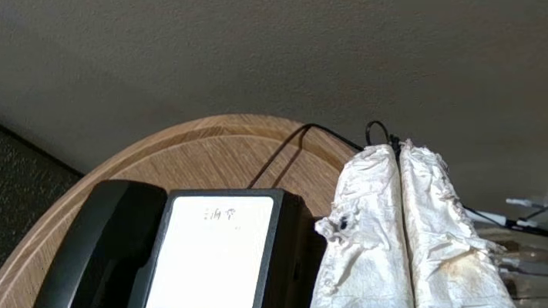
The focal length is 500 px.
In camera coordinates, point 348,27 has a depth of 462 millimetres.
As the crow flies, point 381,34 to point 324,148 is 159 millimetres.
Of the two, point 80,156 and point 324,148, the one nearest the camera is point 324,148.
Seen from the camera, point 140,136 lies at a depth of 683 millimetres.
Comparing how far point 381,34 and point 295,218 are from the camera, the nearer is point 295,218.
